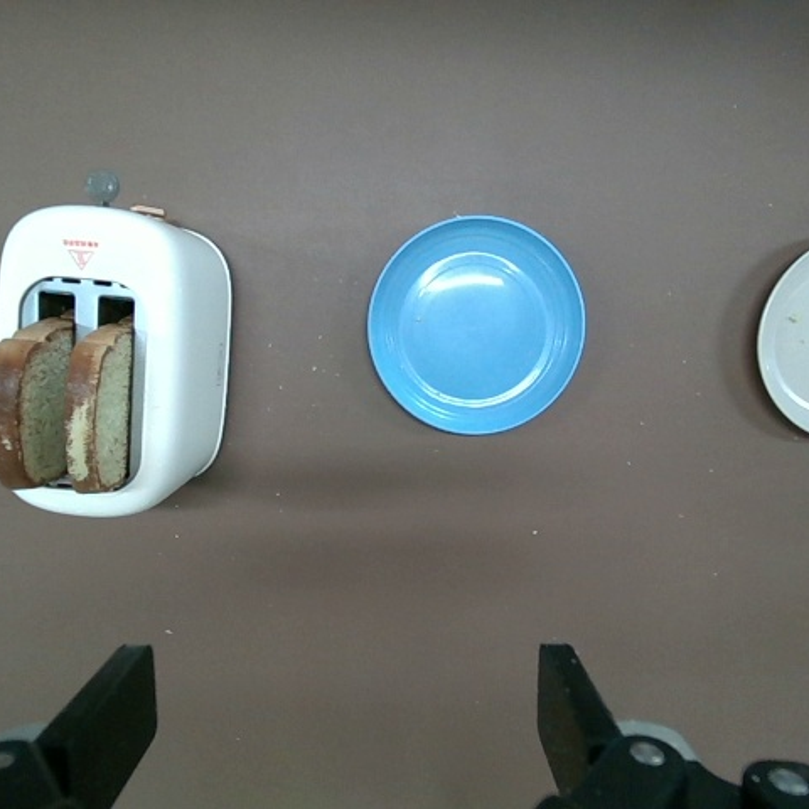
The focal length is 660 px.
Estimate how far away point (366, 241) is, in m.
0.61
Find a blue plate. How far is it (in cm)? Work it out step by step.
Pixel: (476, 307)
Endpoints: (476, 216), (476, 433)
Apparent size = 433 - 216 = 217 px
Physical size ~ 19.8 cm
Distance = focal length * physical size / apparent size = 660 * 19.8 / 217 = 60.2 cm
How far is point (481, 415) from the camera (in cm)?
61.8
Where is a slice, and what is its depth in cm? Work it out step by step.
Pixel: (31, 363)
Endpoints: (22, 488), (33, 323)
Apparent size = sqrt((33 - 22)**2 + (488 - 323)**2) = 165 px
Physical size ~ 10.7 cm
Distance = focal length * physical size / apparent size = 660 * 10.7 / 165 = 42.8 cm
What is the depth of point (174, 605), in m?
0.65
